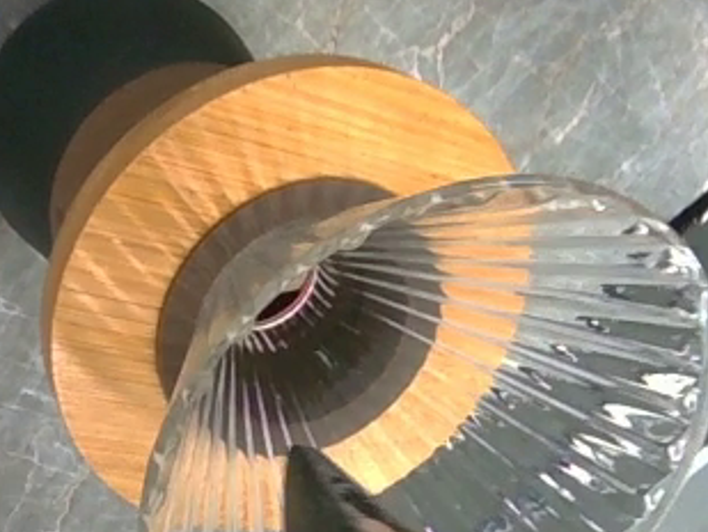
Tell me which of the point at (638, 131) and the point at (120, 450) sits nearer to the lens. point at (120, 450)
Can you estimate how far the point at (461, 496) is from the point at (418, 3)? (in cm) Round it. Just the number. 19
So how far away from us is the point at (150, 368) in this picture? (in cm) Round it. Just the number. 18
Between the point at (120, 450) and the point at (638, 131), what's the distance? (in cm) Round it. Just the number. 28
At what distance from the camera does the point at (395, 118) appear? (in cm) Round it. Just the number. 19
Work out how far the point at (395, 118) is from the point at (150, 368). (in cm) Round it. Just the number. 6
